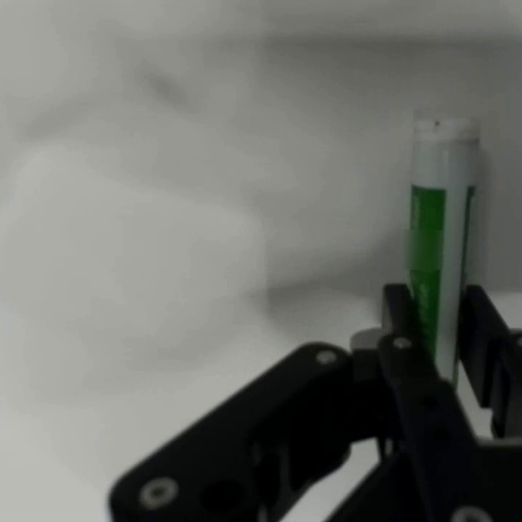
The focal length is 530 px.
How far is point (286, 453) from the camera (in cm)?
10.8
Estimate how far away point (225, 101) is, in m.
0.163
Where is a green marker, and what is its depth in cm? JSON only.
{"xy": [445, 143], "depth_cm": 14.7}
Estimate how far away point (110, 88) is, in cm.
16.1
